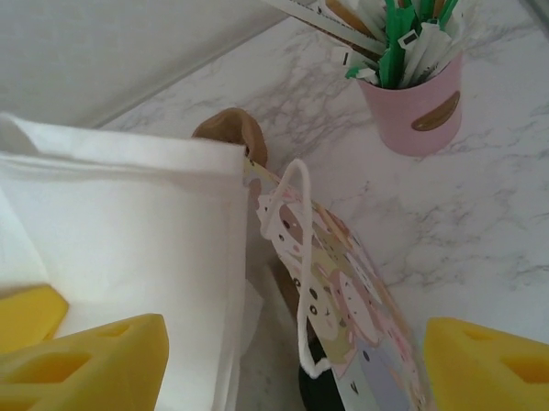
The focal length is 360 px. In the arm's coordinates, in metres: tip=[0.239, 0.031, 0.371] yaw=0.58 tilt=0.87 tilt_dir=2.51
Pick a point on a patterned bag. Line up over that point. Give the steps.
Patterned bag: pixel (360, 312)
Where the gripper would land: (421, 331)
Offset right in the picture ≈ -0.020 m
Offset up in the picture ≈ 0.012 m
Picture right, in the arm's axes = (cos(yaw), sin(yaw)) = (cos(0.58), sin(0.58)) = (0.836, 0.548)
Picture up, in the arm's axes = (-sin(yaw), cos(yaw)) = (-0.548, 0.836)
Move = offset right * picture right + offset up * picture up = -0.020 * (0.836, 0.548) + 0.012 * (-0.548, 0.836) = (-0.023, -0.001) m
Goal = tip + move = (0.239, 0.031) + (-0.023, -0.001) = (0.216, 0.030) m
Length of the move = sqrt((-0.023)^2 + (-0.001)^2) = 0.023 m
Already lined up (within 0.02 m)? 0.023 >= 0.02, so no
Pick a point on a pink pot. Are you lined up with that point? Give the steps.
Pink pot: pixel (418, 108)
Where the gripper would land: (421, 331)
Offset right in the picture ≈ 0.032 m
Offset up in the picture ≈ 0.205 m
Picture right, in the arm's axes = (cos(yaw), sin(yaw)) = (cos(0.58), sin(0.58)) = (0.836, 0.548)
Picture up, in the arm's axes = (-sin(yaw), cos(yaw)) = (-0.548, 0.836)
Move = offset right * picture right + offset up * picture up = 0.032 * (0.836, 0.548) + 0.205 * (-0.548, 0.836) = (-0.086, 0.189) m
Goal = tip + move = (0.239, 0.031) + (-0.086, 0.189) = (0.153, 0.220) m
Length of the move = sqrt((-0.086)^2 + 0.189^2) = 0.208 m
Lined up (within 0.02 m)? 0.208 >= 0.02, so no
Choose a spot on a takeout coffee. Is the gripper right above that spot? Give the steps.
Takeout coffee: pixel (315, 394)
Where the gripper would land: (421, 331)
Offset right in the picture ≈ -0.080 m
Offset up in the picture ≈ -0.051 m
Picture right, in the arm's axes = (cos(yaw), sin(yaw)) = (cos(0.58), sin(0.58)) = (0.836, 0.548)
Picture up, in the arm's axes = (-sin(yaw), cos(yaw)) = (-0.548, 0.836)
Move = offset right * picture right + offset up * picture up = -0.080 * (0.836, 0.548) + (-0.051) * (-0.548, 0.836) = (-0.039, -0.086) m
Goal = tip + move = (0.239, 0.031) + (-0.039, -0.086) = (0.200, -0.055) m
Length of the move = sqrt((-0.039)^2 + (-0.086)^2) = 0.094 m
Lined up (within 0.02 m)? 0.094 >= 0.02, so no
